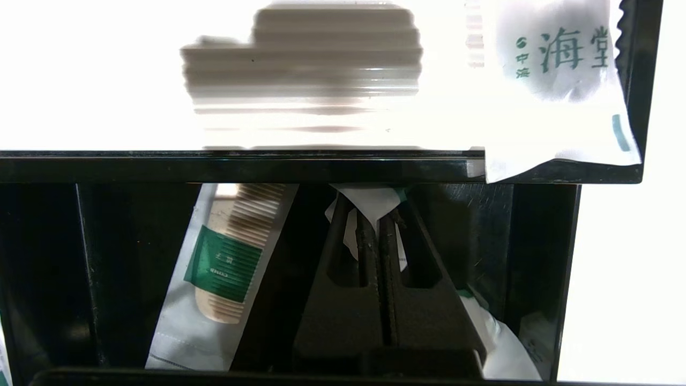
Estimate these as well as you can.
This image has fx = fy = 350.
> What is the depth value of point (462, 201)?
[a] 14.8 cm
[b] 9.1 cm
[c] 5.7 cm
[a] 14.8 cm
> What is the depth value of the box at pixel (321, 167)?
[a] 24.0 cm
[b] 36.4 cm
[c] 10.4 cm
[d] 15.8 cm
[c] 10.4 cm
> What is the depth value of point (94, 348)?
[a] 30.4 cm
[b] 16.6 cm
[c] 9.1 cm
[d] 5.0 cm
[b] 16.6 cm
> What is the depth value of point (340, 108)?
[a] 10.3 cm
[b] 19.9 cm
[a] 10.3 cm
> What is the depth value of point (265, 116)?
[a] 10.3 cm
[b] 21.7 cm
[a] 10.3 cm
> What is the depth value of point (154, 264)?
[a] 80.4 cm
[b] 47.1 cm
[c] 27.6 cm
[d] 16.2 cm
[d] 16.2 cm
